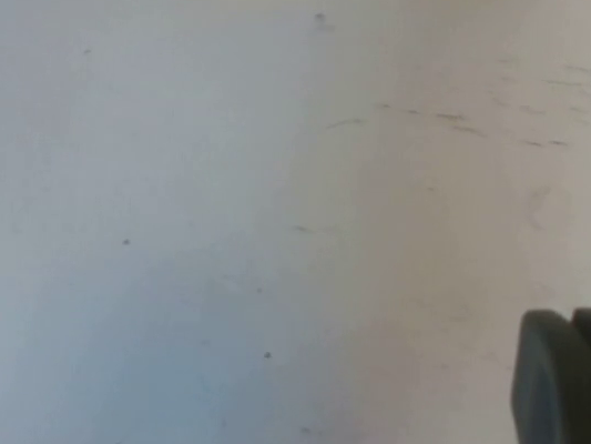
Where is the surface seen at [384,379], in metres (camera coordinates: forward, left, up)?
(0.340, -0.045, -0.080)

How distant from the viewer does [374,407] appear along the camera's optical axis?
0.337 meters

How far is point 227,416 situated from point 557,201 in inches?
8.17

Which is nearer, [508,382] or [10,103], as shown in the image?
[508,382]

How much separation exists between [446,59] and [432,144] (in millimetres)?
56

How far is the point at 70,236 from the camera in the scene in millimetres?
459

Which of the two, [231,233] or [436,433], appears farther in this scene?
[231,233]

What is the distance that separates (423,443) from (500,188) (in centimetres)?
13.7

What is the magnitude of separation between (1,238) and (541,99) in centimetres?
37.1

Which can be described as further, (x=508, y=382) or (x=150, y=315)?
(x=150, y=315)

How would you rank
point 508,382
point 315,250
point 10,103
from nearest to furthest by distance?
point 508,382
point 315,250
point 10,103

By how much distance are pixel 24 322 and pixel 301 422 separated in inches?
8.24

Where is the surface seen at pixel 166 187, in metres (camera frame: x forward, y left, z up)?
(0.441, 0.084, 0.023)

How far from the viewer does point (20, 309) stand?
0.453m

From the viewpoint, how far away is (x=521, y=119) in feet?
1.190

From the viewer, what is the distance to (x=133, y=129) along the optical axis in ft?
1.547

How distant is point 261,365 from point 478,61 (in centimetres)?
21.2

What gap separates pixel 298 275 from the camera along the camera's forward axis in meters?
0.380

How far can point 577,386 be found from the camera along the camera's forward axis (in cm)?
8.2

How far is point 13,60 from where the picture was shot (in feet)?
1.806

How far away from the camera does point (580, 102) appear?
1.158 feet

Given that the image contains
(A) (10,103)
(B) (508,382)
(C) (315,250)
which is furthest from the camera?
(A) (10,103)

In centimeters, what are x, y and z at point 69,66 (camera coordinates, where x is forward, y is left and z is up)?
(52.2, 17.3, 11.9)
